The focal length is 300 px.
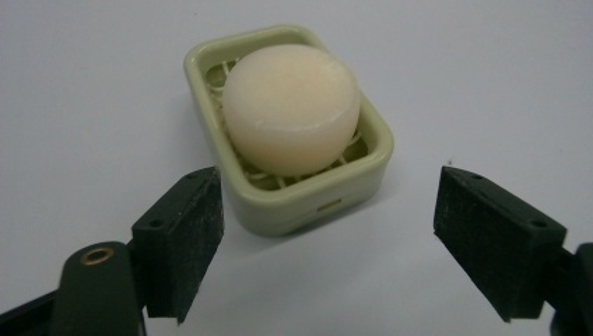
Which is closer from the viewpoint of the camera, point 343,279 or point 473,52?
point 343,279

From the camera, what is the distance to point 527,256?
65mm

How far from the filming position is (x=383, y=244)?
0.503ft

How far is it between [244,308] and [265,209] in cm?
4.6

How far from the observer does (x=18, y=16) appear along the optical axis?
0.815 feet

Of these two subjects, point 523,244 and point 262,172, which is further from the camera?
point 262,172

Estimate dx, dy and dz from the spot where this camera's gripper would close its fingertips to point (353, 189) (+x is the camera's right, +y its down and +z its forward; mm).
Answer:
(18, 3, 35)

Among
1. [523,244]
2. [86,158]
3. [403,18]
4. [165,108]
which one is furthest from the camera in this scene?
[403,18]

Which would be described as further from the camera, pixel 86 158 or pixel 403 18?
pixel 403 18

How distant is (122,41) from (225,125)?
0.488 ft

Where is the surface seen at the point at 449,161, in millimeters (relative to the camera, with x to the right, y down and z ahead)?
(92, -4, 183)

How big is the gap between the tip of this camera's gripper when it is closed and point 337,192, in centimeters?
3.2

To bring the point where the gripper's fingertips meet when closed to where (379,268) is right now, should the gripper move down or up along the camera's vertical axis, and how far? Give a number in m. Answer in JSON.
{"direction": "down", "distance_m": 0.041}

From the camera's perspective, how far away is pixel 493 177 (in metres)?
0.18

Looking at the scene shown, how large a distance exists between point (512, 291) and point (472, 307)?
8.4 centimetres

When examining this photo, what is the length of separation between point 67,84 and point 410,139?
0.767ft

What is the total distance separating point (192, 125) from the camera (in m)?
0.19

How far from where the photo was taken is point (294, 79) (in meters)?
0.14

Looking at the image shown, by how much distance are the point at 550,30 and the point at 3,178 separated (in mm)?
414

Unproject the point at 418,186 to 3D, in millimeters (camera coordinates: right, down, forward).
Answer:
(69, 11, 172)

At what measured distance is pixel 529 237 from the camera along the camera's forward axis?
0.210 ft

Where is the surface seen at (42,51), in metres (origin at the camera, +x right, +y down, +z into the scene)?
(-0.190, -0.088, 0.226)

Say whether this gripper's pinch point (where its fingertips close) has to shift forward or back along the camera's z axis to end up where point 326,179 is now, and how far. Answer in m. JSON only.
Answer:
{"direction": "forward", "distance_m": 0.022}

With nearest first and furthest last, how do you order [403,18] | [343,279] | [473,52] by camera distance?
[343,279]
[473,52]
[403,18]

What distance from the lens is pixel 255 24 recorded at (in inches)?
9.93

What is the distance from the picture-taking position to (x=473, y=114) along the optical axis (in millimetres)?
205

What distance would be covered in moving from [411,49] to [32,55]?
0.29 m
